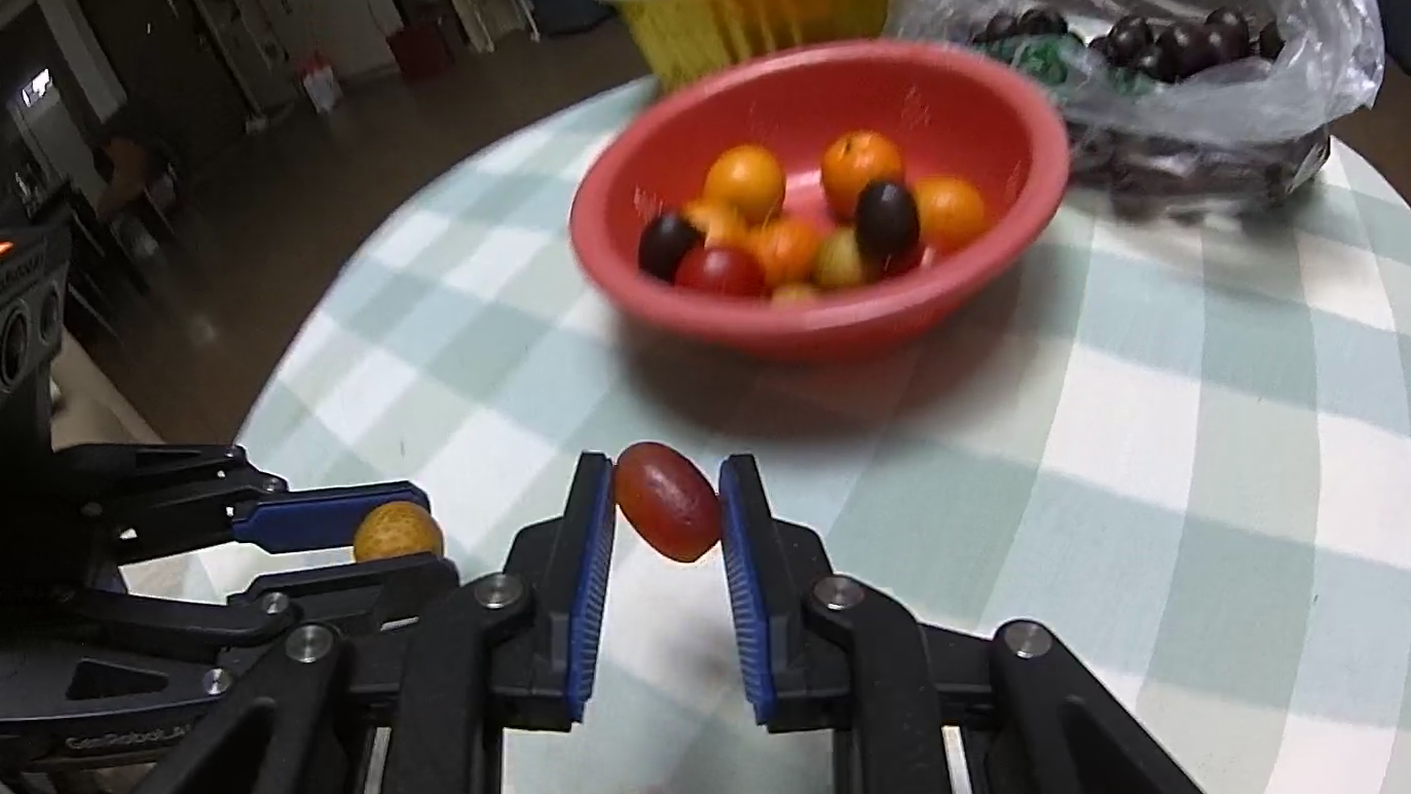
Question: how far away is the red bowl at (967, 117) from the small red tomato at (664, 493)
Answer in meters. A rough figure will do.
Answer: I get 0.22 m.

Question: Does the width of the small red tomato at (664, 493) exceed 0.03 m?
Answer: no

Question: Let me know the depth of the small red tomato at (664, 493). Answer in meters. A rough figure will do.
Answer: 0.12 m, roughly.

